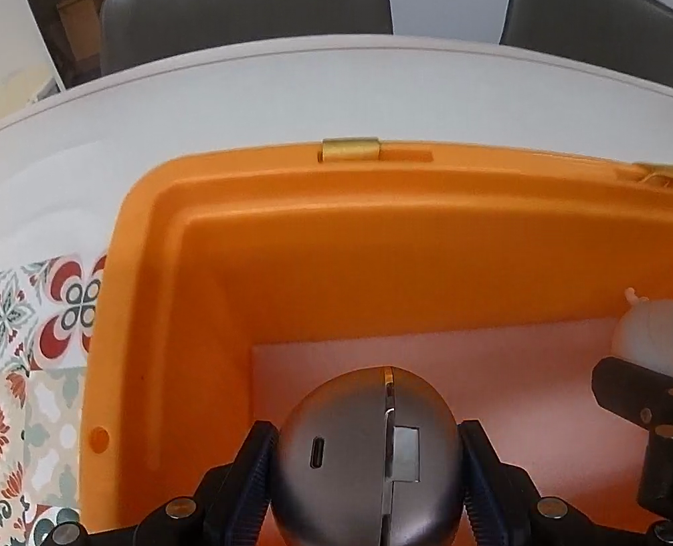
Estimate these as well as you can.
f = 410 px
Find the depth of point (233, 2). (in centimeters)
42.6
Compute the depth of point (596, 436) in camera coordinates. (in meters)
0.205
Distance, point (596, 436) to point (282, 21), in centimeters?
54.0
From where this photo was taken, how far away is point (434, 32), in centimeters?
84.3
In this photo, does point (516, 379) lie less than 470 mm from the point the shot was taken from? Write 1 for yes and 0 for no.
1
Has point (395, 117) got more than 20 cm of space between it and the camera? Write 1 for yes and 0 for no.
1
